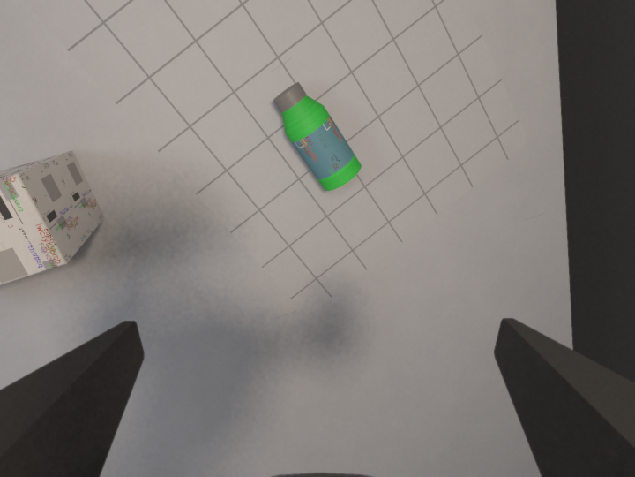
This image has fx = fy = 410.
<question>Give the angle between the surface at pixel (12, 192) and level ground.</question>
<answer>Approximately 0°</answer>
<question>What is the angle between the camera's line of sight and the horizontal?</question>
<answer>Approximately 66°</answer>
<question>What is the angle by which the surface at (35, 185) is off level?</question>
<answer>Approximately 90°</answer>
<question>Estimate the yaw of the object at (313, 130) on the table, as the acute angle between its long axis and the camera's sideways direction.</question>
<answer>Approximately 55°</answer>
